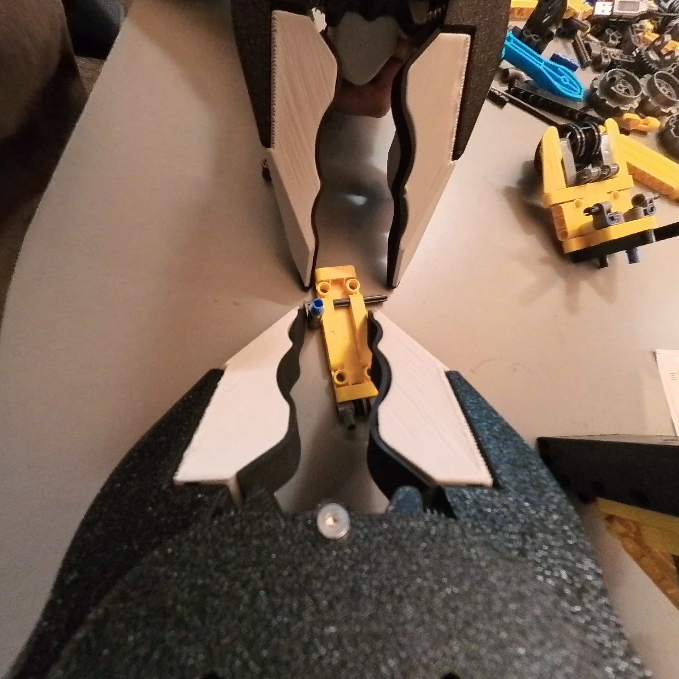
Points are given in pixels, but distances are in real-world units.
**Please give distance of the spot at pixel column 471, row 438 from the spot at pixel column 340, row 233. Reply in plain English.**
It's about 13.8cm.

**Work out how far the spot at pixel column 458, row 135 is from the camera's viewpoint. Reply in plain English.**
The depth is 12.3cm.

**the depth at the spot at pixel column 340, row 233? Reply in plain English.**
I'd say 17.2cm.

